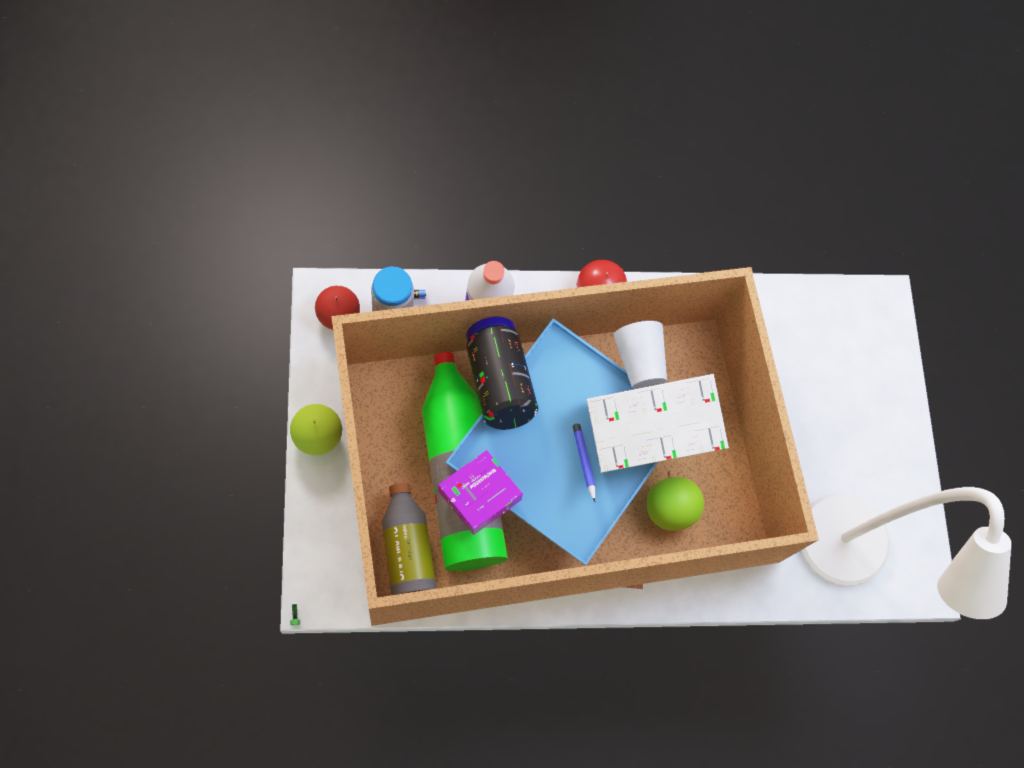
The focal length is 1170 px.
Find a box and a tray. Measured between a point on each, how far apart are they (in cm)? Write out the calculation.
Box: at (480, 492), depth ≈ 157.4 cm
Tray: at (554, 448), depth ≈ 163.3 cm
Offset across the image ≈ 11.6 cm
Depth offset = 163.3 - 157.4 = 5.9 cm
Total distance = √(offset across the image² + depth offset²) = √(11.6² + 5.9²) = 13.0 cm
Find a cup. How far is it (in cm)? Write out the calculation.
Pixel: (643, 353)
Opposite edges: (636, 323), (648, 386)
Size in the image = √((648 - 636)² + (386 - 323)²) = 64 px
True size ≈ 8.9 cm
Depth = focal length · true size / size in the image = 1170 · 8.9 / 64 = 162.7 cm
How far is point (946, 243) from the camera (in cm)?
267.3
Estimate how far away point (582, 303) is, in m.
1.667
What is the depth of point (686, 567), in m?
1.593
